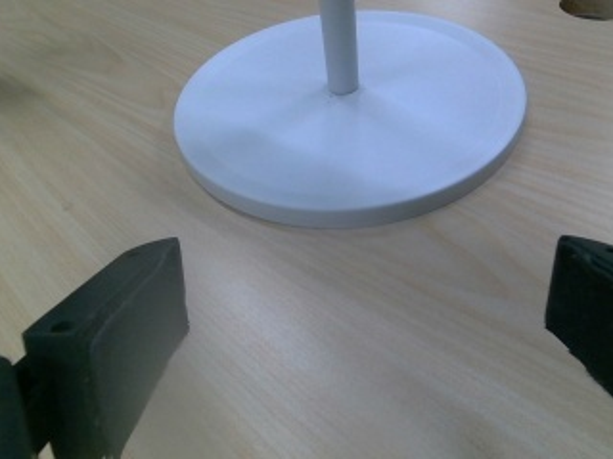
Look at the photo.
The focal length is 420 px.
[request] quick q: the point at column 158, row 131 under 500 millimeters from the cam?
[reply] Yes
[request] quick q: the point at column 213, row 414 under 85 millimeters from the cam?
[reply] No
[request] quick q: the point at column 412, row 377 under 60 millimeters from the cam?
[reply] No
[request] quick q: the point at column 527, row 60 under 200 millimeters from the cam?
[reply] No
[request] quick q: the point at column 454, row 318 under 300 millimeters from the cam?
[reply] Yes
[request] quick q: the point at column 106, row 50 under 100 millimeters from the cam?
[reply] No
